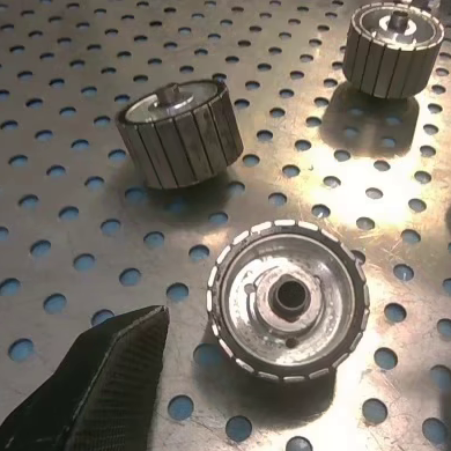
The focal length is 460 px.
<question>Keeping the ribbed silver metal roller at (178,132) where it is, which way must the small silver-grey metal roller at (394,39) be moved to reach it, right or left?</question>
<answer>left</answer>
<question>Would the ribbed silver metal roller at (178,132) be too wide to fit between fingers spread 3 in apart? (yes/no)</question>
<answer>no</answer>
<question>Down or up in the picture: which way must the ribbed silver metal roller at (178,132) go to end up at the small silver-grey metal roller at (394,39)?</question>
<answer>up</answer>
